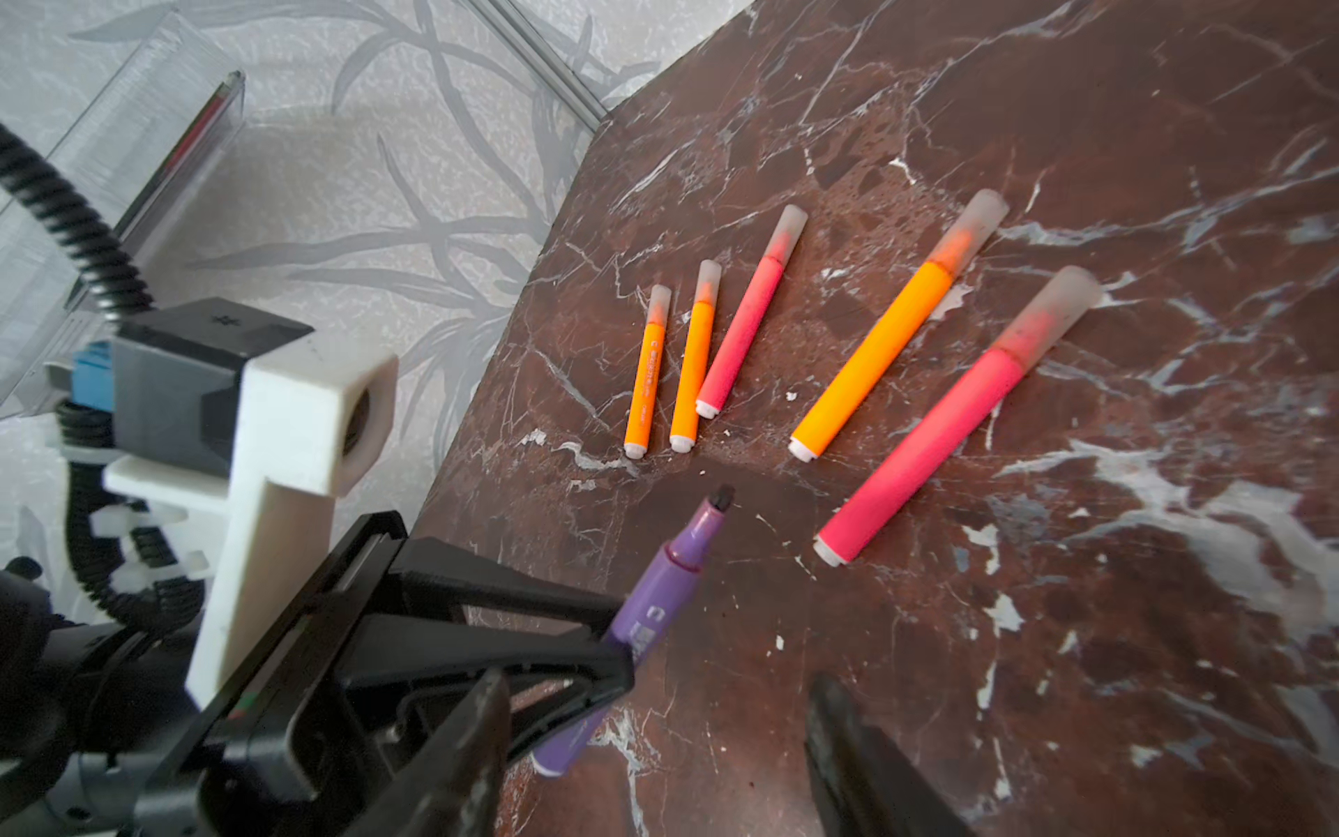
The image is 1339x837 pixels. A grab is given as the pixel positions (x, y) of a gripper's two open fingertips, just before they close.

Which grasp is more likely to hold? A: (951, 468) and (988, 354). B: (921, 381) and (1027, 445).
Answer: B

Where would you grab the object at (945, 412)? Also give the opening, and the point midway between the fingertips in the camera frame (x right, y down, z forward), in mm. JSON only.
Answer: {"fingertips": [[914, 406], [994, 457]], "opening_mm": 36, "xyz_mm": [117, 3, 184]}

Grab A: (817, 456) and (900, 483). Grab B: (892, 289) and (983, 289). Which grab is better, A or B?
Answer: B

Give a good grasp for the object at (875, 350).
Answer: [[866, 329], [928, 354]]

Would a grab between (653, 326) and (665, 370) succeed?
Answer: No

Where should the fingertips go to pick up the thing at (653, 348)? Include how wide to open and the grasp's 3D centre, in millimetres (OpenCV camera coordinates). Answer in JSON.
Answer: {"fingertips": [[631, 371], [684, 346]], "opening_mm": 55, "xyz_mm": [3, -43, 347]}

